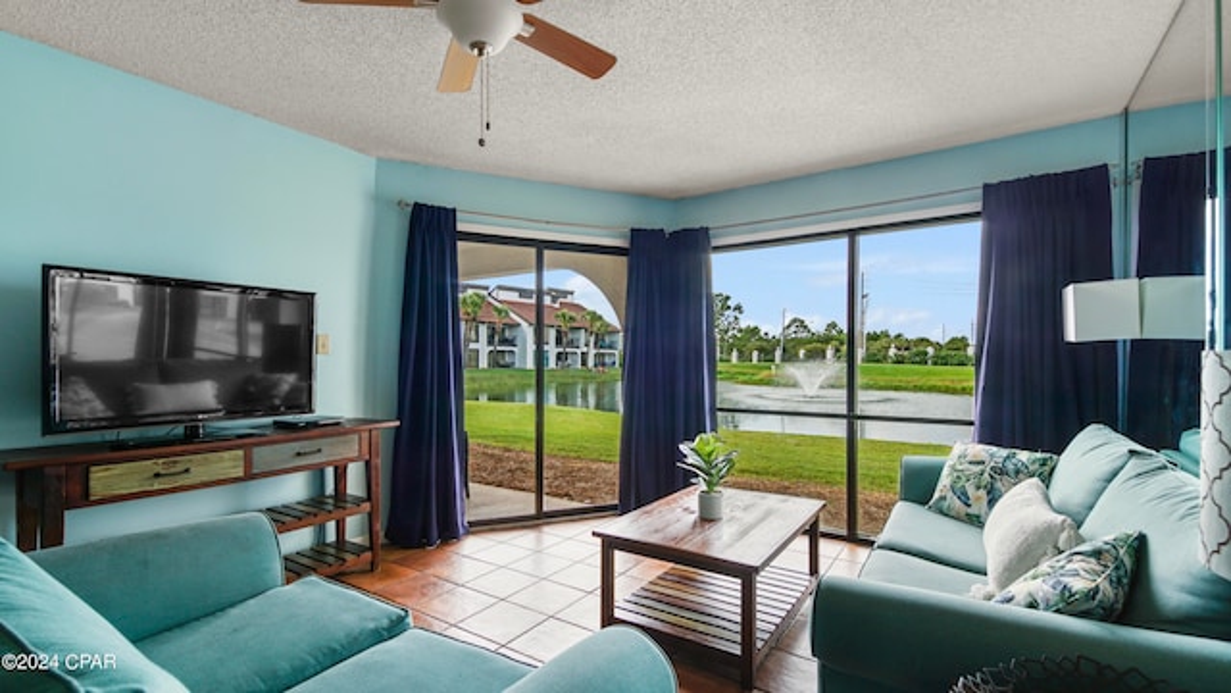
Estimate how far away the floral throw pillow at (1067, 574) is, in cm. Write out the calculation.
Opposite edges: (991, 599), (1127, 599)
Physical size: about 32.1 cm
Size in the image = 1127 - 991 = 136 px
Focal length: about 550 px
Distance from the camera = focal length * physical size / size in the image = 550 * 32.1 / 136 = 129.8 cm
